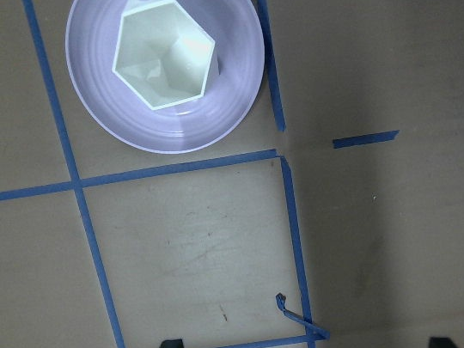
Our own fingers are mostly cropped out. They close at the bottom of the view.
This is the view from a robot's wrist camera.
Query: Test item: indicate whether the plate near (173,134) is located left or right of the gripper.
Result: left
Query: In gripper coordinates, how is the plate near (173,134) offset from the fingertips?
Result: left by 12.6 cm, up by 9.9 cm, forward by 28.3 cm
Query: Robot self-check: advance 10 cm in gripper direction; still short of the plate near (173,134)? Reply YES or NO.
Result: YES
